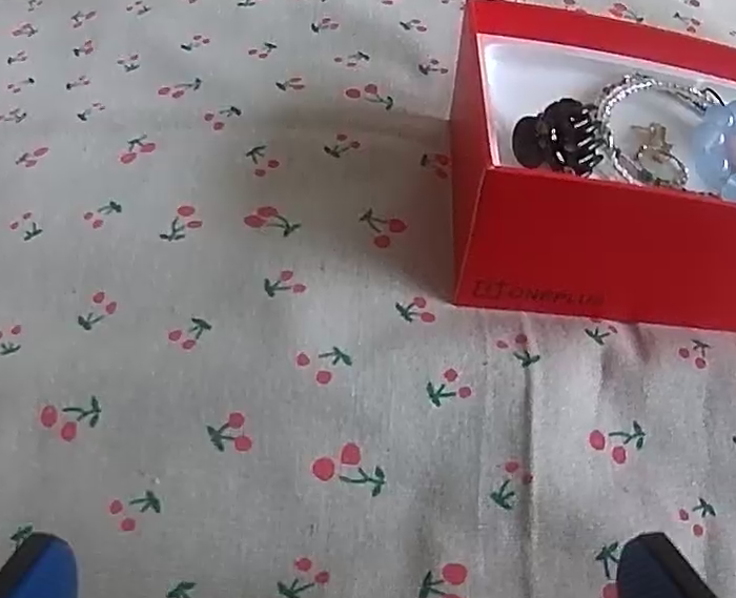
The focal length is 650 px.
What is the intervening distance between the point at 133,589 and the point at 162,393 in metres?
0.06

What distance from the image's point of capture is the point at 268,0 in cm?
28.8

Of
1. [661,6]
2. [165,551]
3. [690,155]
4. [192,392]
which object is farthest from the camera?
[661,6]

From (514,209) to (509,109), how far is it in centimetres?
5.1

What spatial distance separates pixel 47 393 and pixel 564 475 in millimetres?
148

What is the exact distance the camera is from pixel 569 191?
0.16 m

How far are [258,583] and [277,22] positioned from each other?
0.24 metres

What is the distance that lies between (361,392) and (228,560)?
0.189 ft

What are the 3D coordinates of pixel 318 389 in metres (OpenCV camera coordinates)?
(-0.014, 0.025, 0.175)

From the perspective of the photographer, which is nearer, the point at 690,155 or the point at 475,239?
the point at 475,239

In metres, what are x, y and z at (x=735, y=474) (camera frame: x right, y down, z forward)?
(0.112, 0.050, 0.167)

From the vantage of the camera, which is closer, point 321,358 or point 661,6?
point 321,358

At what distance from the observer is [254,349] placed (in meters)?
0.18

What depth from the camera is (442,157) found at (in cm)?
23.4

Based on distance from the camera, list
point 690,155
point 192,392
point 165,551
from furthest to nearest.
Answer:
point 690,155
point 192,392
point 165,551

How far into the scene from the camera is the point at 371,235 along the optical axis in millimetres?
207

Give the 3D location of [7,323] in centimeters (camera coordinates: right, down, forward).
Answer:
(-11.6, 0.6, 18.6)

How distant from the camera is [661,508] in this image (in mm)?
161

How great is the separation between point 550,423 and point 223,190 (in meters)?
0.13

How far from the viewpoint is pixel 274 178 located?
22.0 cm

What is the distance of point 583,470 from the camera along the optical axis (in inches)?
6.56

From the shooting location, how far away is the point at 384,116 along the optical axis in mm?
242
